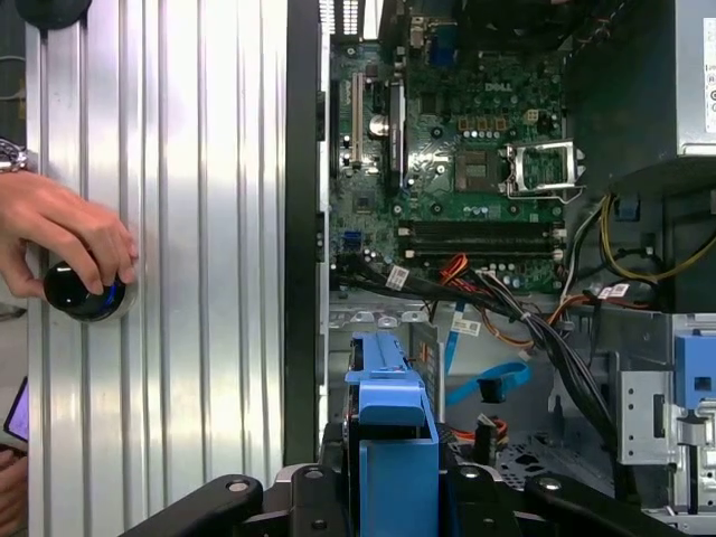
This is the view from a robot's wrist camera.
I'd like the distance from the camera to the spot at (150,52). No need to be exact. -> 18 inches
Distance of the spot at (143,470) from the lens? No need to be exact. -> 17 inches
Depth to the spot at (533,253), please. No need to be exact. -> 17 inches
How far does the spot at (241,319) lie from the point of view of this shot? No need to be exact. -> 18 inches
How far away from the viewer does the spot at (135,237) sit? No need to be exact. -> 17 inches
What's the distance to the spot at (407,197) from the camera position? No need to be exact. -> 17 inches
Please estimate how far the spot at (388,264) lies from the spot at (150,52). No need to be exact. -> 13 inches
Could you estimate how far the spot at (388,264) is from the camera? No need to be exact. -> 16 inches
